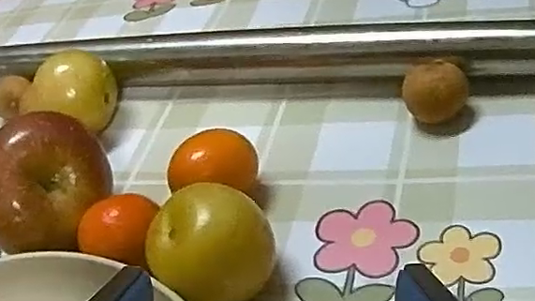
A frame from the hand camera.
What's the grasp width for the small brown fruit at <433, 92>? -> about 3.0 cm
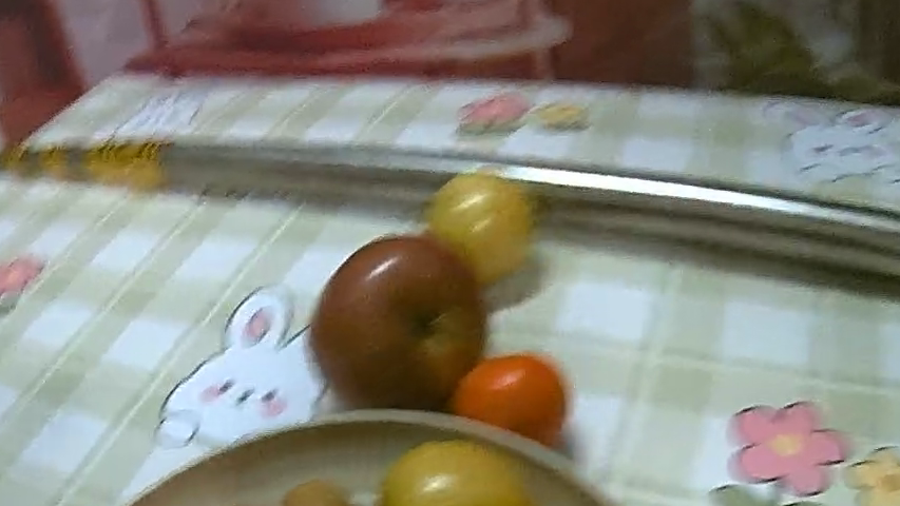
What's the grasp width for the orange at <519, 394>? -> about 3.5 cm
